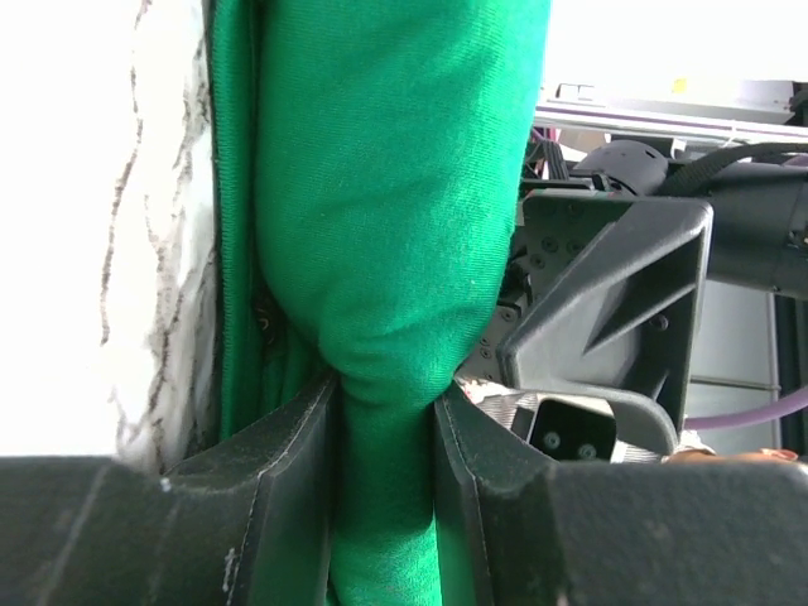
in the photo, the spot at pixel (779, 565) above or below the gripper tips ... below
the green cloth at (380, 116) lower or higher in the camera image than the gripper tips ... higher
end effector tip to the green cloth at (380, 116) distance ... 7.6 cm
